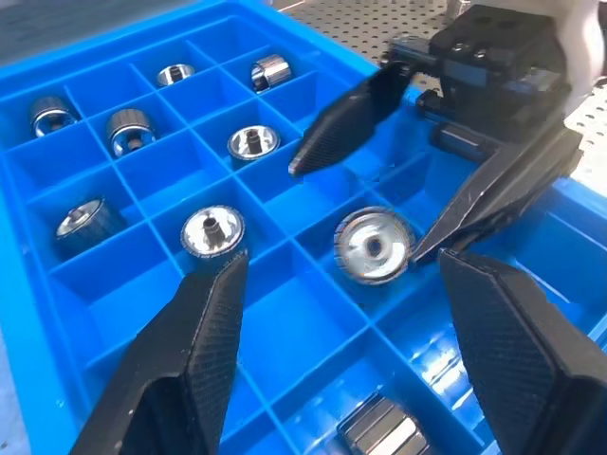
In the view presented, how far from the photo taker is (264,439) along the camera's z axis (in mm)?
161

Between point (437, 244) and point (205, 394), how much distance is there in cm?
9.5

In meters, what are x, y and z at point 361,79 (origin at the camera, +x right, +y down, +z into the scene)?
(0.036, -0.097, 0.238)

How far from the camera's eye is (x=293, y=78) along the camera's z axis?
293 millimetres

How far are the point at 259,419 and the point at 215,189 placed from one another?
4.83 inches

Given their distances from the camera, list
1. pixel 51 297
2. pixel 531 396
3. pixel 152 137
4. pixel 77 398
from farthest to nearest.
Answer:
pixel 152 137, pixel 51 297, pixel 77 398, pixel 531 396

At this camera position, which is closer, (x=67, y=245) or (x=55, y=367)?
(x=55, y=367)

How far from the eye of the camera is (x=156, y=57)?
0.948ft

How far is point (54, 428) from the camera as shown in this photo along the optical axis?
0.129m

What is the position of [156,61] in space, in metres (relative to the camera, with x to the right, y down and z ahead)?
(-0.118, -0.134, 0.290)

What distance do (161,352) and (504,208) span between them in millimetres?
123

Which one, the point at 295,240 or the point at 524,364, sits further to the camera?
the point at 295,240

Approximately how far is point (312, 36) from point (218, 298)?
0.797 ft

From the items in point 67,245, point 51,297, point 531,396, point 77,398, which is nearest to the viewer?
point 531,396

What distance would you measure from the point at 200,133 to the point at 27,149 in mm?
108

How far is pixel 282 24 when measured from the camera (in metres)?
0.280

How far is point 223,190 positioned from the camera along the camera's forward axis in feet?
0.705

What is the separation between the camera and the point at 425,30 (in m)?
0.427

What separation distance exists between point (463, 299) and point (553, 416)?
0.033 m

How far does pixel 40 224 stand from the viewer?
211 millimetres

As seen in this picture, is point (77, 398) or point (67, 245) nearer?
point (77, 398)

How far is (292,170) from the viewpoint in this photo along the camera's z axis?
0.171 metres

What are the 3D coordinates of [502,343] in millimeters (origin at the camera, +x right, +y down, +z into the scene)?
(39, 23, 73)
